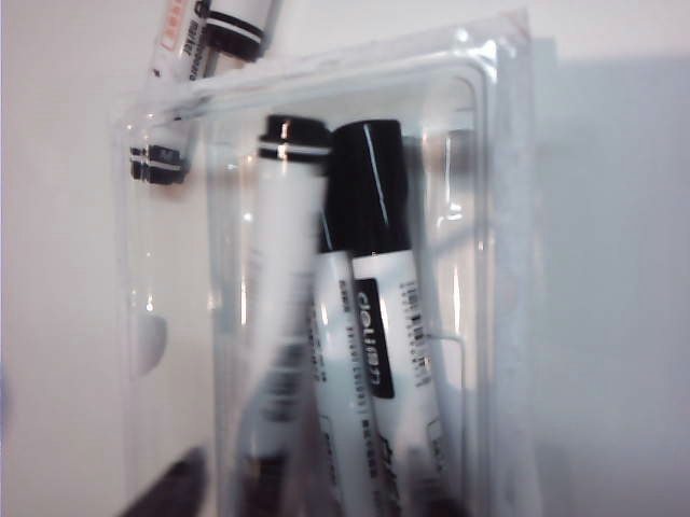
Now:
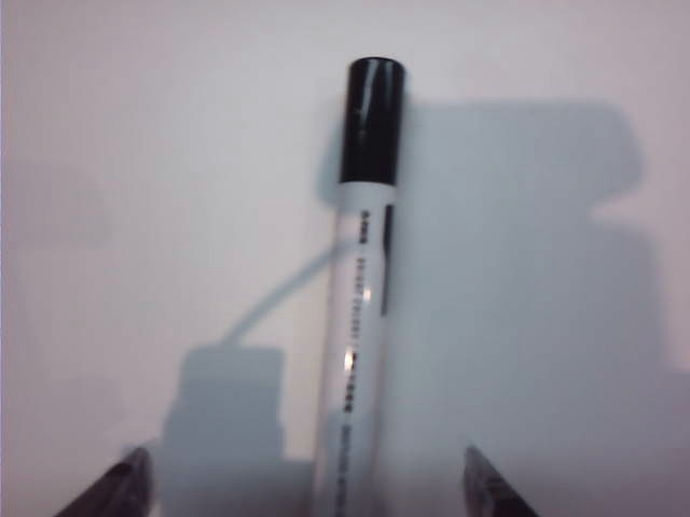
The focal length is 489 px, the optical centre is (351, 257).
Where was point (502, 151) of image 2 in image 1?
out of view
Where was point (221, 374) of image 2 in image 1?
out of view
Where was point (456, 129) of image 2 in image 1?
out of view
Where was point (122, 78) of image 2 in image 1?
out of view
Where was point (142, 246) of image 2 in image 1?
out of view
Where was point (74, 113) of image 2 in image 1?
out of view
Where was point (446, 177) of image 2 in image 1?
out of view
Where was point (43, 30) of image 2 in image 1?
out of view
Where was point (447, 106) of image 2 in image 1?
out of view
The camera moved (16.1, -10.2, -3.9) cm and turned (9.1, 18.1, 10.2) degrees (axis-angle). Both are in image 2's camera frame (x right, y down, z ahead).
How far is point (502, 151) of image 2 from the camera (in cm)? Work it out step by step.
Same point in image 1: out of view, so can't triangulate
Depth by eye ≈ 13.7 cm
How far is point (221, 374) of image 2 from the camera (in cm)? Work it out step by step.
Same point in image 1: out of view, so can't triangulate
Depth by eye ≈ 14.4 cm
